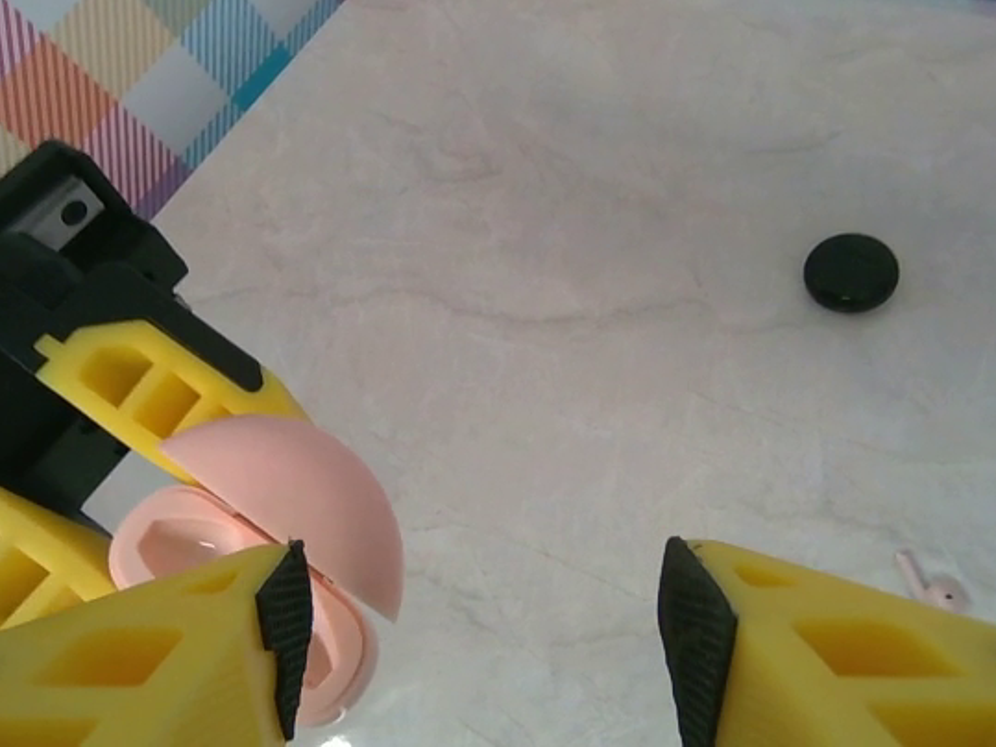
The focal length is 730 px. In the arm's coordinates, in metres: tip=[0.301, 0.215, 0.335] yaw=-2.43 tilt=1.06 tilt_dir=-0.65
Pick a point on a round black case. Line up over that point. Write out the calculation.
Round black case: at (852, 269)
Going straight down, the gripper lands at: (711, 712)
Offset right in the picture ≈ 0.117 m
Offset up in the picture ≈ 0.217 m
Picture right, in the arm's axes = (cos(yaw), sin(yaw)) = (cos(-2.43), sin(-2.43)) = (-0.757, -0.653)
Picture up, in the arm's axes = (-sin(yaw), cos(yaw)) = (0.653, -0.757)
Move = offset right * picture right + offset up * picture up = 0.117 * (-0.757, -0.653) + 0.217 * (0.653, -0.757) = (0.053, -0.241) m
Target = tip + move = (0.301, 0.215) + (0.053, -0.241) = (0.354, -0.026) m
Length of the move = sqrt(0.053^2 + (-0.241)^2) = 0.247 m
Lined up to begin with (within 0.02 m)? 0.247 >= 0.02, so no
